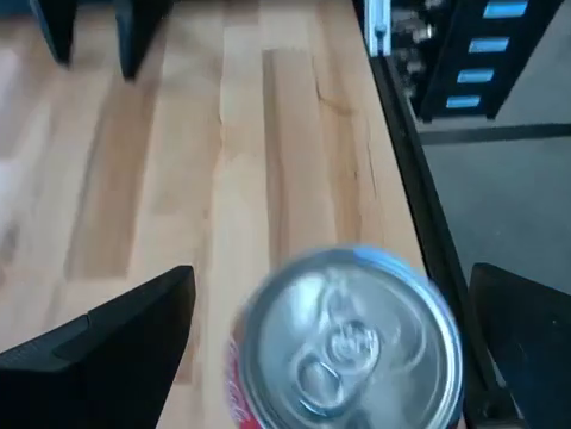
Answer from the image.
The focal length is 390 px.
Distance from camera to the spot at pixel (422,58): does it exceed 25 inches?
nope
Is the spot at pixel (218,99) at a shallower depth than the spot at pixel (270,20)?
yep
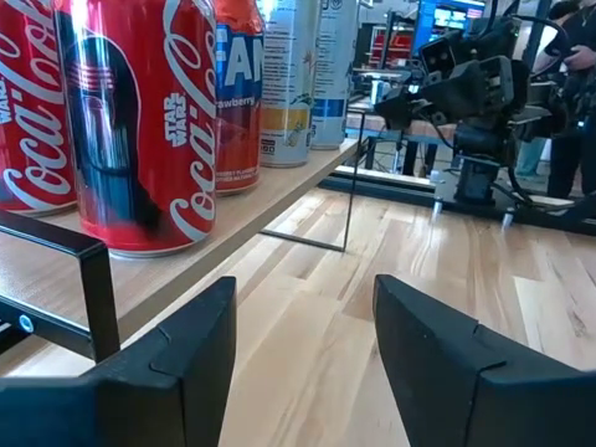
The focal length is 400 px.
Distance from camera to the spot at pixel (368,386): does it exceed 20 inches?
nope
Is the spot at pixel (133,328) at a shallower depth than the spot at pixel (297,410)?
yep
